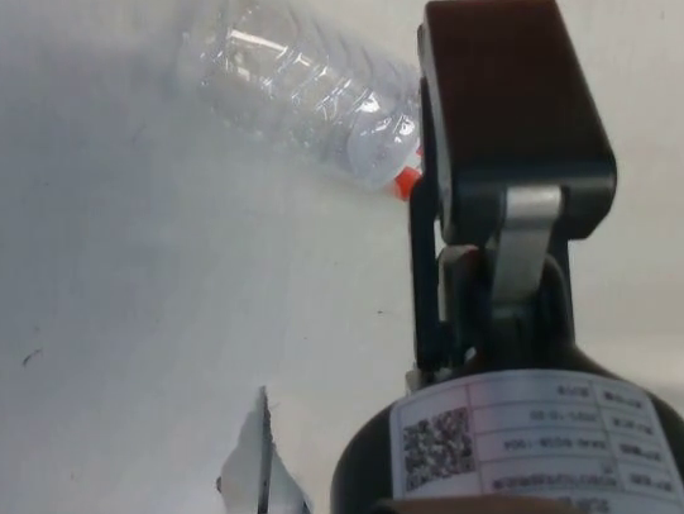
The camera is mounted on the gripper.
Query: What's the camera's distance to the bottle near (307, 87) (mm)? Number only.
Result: 348
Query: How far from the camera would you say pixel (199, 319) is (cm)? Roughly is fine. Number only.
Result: 50
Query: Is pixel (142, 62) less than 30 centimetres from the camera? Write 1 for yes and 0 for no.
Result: 0
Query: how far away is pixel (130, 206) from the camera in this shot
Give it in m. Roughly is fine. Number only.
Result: 0.44
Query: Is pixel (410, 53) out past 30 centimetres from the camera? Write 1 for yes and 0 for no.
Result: 1
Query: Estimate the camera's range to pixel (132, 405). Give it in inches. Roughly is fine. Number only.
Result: 21
